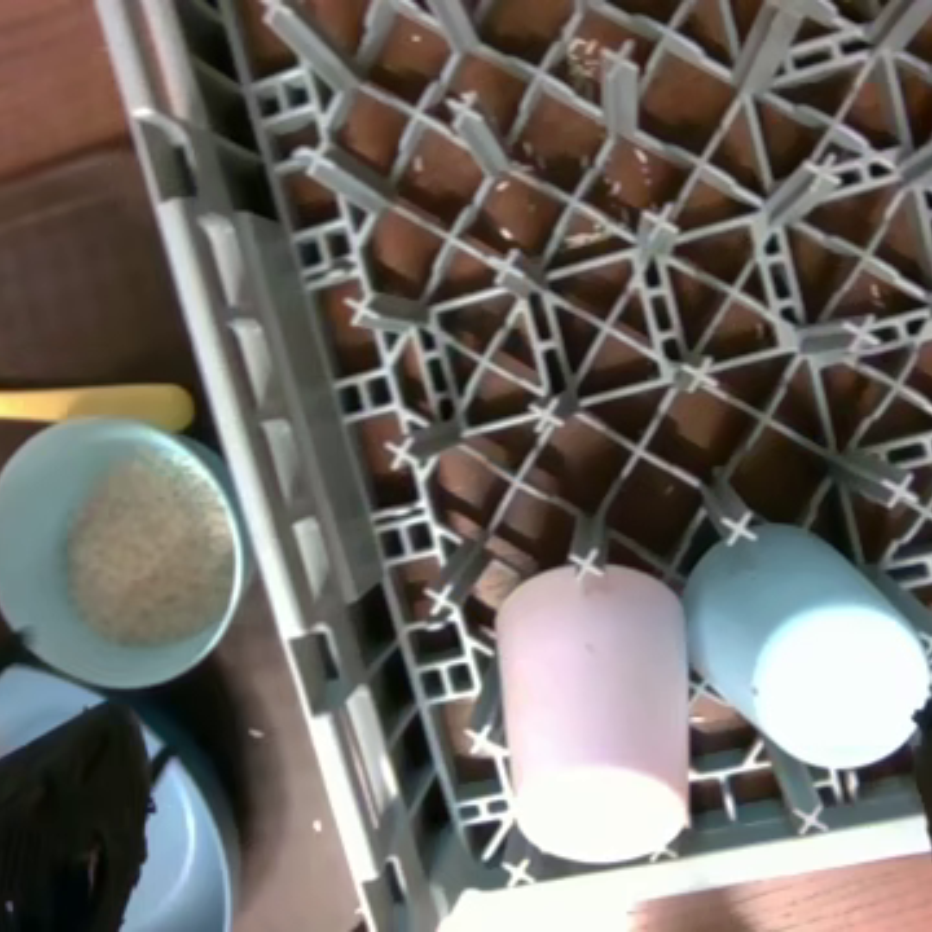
Is the bowl at column 60, row 464 still farther away than 500 millimeters along the line the tool tip is pointing?
(A) No
(B) Yes
A
How far should you strafe to line up with the bowl at column 60, row 464?
(A) right by 205 millimeters
(B) left by 205 millimeters
B
